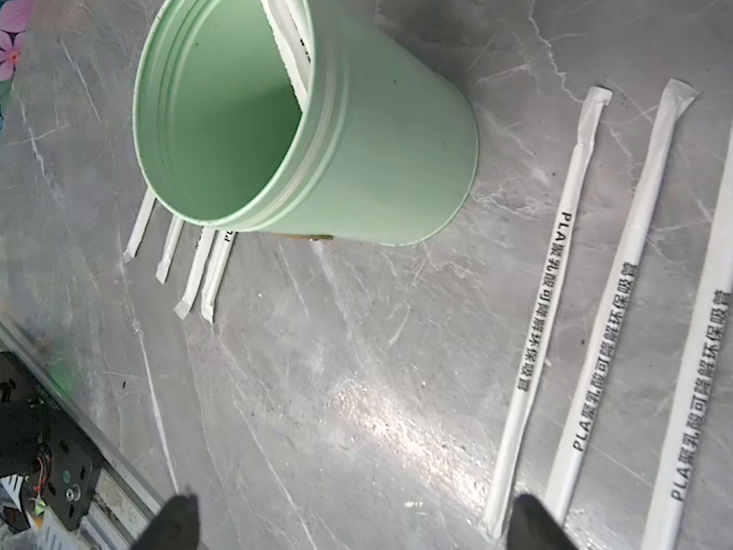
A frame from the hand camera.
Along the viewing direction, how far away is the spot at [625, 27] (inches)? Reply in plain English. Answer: Relative to the camera, the spot at [625, 27] sits at a depth of 10.8 inches.
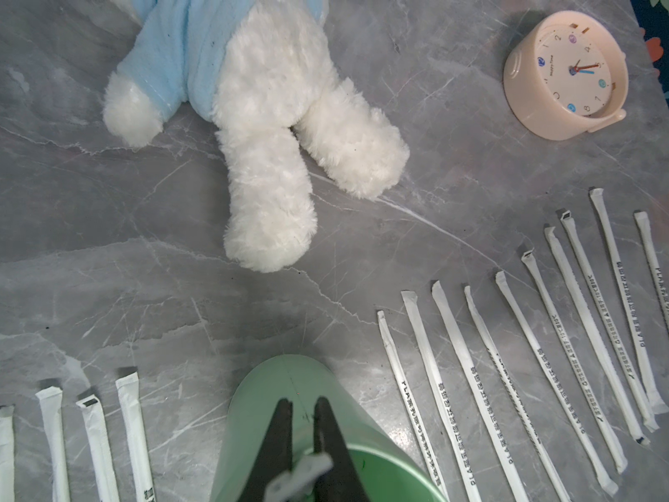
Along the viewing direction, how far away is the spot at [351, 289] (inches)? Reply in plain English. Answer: Relative to the camera, the spot at [351, 289] sits at a depth of 10.6 inches.
